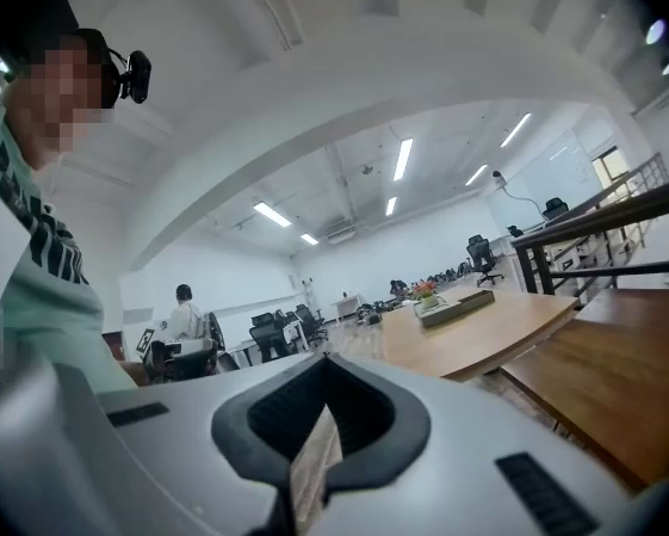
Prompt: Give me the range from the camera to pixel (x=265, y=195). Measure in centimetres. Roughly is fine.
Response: Estimated at 343 centimetres.

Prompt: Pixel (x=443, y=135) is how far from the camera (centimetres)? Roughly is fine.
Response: The depth is 341 centimetres.

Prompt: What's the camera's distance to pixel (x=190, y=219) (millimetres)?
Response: Around 1314 millimetres.

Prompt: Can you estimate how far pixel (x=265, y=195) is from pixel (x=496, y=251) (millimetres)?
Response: About 7606 millimetres, straight-line.

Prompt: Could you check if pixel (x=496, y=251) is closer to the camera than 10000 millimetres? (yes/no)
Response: Yes.

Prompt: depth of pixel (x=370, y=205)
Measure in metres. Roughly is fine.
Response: Estimated at 6.12 metres.

